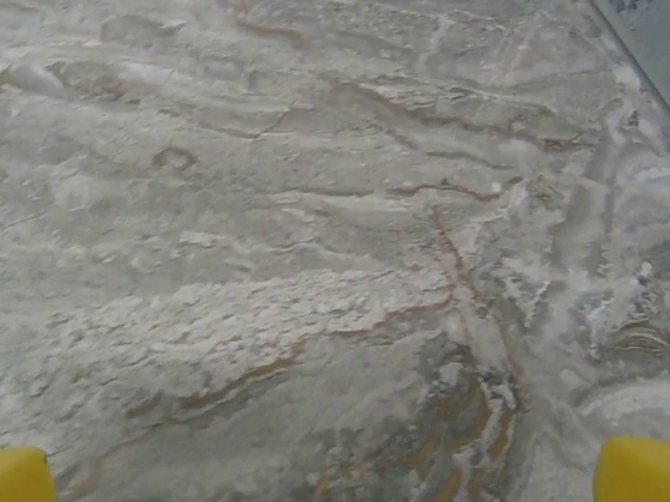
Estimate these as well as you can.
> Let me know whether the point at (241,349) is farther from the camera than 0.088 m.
Yes.
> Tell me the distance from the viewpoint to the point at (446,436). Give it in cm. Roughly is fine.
16 cm.
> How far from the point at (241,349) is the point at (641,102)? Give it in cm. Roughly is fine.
24 cm.
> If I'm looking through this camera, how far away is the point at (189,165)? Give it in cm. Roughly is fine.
20 cm.
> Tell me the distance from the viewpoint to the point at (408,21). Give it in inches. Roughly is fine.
11 in.
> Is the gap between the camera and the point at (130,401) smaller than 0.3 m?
Yes.
